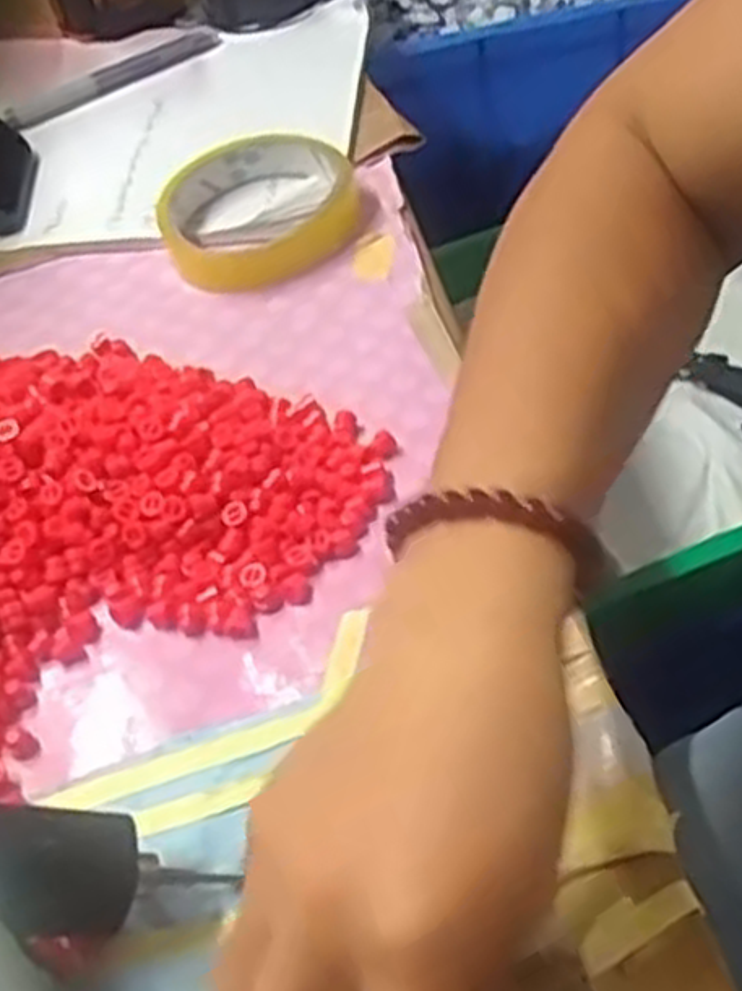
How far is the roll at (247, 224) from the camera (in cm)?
56.6
